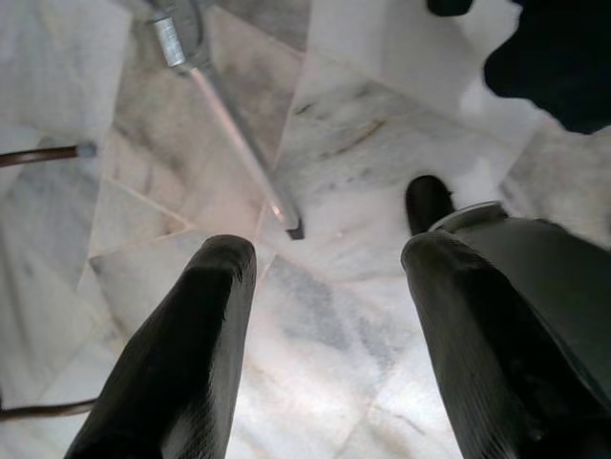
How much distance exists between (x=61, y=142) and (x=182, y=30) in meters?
0.592

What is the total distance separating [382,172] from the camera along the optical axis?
2.027 feet

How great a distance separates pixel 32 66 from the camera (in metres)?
0.777

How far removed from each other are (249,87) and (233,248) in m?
0.613

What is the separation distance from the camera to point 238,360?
81mm

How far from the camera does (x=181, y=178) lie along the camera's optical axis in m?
0.696

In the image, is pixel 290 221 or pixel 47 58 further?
pixel 47 58

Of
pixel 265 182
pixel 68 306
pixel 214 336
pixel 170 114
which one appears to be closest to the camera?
pixel 214 336

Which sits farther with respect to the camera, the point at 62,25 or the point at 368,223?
the point at 62,25

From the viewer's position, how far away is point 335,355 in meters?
0.667

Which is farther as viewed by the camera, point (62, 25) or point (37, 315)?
point (37, 315)

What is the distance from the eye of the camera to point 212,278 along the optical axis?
72 millimetres

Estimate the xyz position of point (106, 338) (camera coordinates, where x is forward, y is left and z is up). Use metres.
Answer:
(0.799, 0.419, -0.227)

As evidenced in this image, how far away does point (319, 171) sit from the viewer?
639 mm

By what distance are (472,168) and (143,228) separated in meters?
0.583

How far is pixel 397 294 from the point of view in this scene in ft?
2.074

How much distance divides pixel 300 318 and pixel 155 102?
1.515ft

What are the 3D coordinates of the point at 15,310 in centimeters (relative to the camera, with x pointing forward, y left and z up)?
(85.2, 64.7, -17.9)

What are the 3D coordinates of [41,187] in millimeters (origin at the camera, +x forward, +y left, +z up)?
(791, 548, 84)

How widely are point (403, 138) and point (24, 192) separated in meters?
0.770

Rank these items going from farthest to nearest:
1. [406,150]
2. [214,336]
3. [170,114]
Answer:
[170,114], [406,150], [214,336]

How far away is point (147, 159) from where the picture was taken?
0.709 m

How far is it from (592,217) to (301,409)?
561 mm
